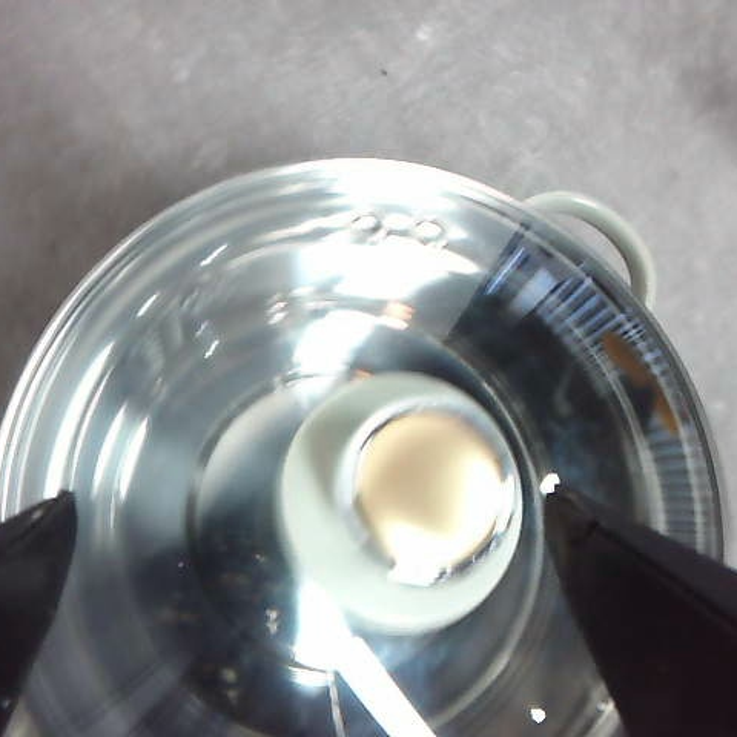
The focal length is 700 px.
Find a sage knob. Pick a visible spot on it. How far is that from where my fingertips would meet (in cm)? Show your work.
Where the fingertips would meet: pixel (312, 510), depth ≈ 13.3 cm
Sage knob: pixel (406, 493), depth ≈ 17.8 cm
Ahead = object depth - fingertip depth = 17.8 - 13.3 = 4.5 cm
Right of the fingertips ≈ 2.4 cm
Down from the fingertips ≈ 0.5 cm
Total distance = sqrt(ahead^2 + right^2 + down^2) = sqrt(4.5^2 + 2.4^2 + 0.5^2) = 5.1 cm
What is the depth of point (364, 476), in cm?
17.8
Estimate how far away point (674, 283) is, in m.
0.427
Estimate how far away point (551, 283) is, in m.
0.273
